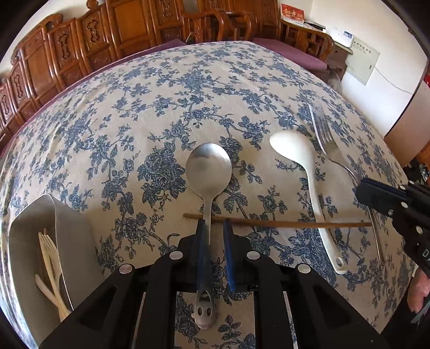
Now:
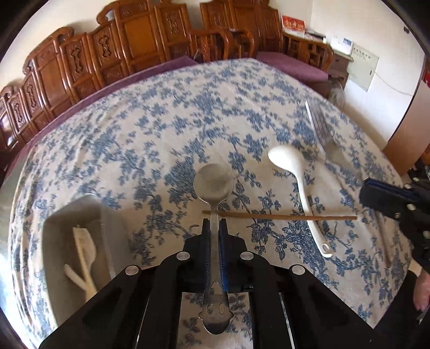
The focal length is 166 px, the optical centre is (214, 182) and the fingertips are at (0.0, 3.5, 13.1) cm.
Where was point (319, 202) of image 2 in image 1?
[331, 203]
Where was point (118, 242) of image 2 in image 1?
[83, 252]
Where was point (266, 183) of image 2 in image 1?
[267, 177]
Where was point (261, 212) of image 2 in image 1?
[262, 216]
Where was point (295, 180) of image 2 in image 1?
[305, 174]
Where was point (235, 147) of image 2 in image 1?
[229, 131]
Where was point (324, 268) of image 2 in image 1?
[335, 284]
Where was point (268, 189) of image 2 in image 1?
[271, 186]
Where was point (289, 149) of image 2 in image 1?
[295, 134]
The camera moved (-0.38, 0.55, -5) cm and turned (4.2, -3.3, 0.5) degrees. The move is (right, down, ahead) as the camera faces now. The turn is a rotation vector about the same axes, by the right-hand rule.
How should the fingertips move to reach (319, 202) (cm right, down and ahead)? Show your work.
Match in image 1: (331, 203)
Lens distortion: too large to triangulate
Depth: about 18.5 cm
Right of the camera: about 13.7 cm
Down from the camera: about 2.6 cm
Offset = (right, down, depth) - fingertips = (13.7, 2.6, 18.5) - (0.0, 3.5, 13.1) = (13.7, -0.9, 5.4) cm
Between the fingers? no
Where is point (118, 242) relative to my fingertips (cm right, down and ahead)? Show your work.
Match in image 1: (83, 252)
Lens distortion: too large to triangulate
Depth: about 13.9 cm
Right of the camera: about -9.7 cm
Down from the camera: about 6.1 cm
Offset = (right, down, depth) - fingertips = (-9.7, 6.1, 13.9) - (0.0, 3.5, 13.1) = (-9.7, 2.6, 0.8) cm
Between the fingers? no
